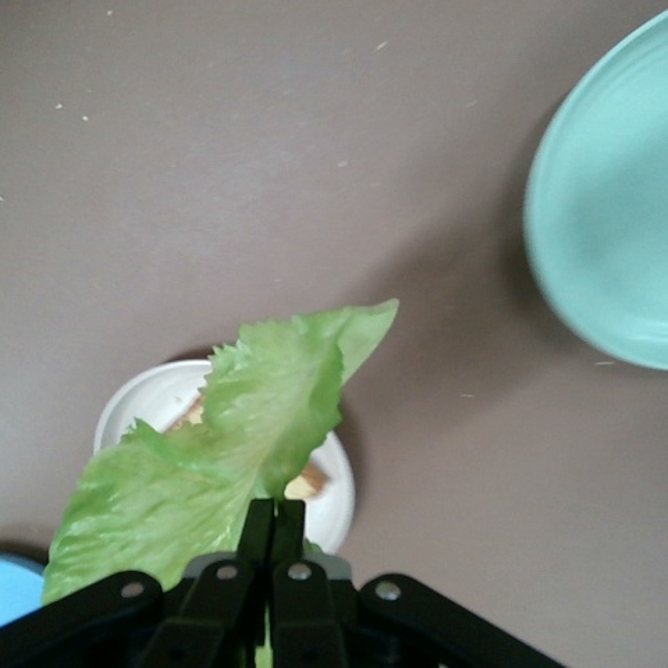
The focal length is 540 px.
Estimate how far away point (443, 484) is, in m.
0.402
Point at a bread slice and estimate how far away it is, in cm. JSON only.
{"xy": [316, 479], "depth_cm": 39.9}
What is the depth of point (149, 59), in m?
0.334
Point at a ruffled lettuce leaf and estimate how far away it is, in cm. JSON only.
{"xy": [162, 500], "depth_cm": 16.2}
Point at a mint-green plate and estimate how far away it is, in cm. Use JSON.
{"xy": [640, 198], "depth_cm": 30.4}
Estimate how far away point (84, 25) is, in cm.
33.4
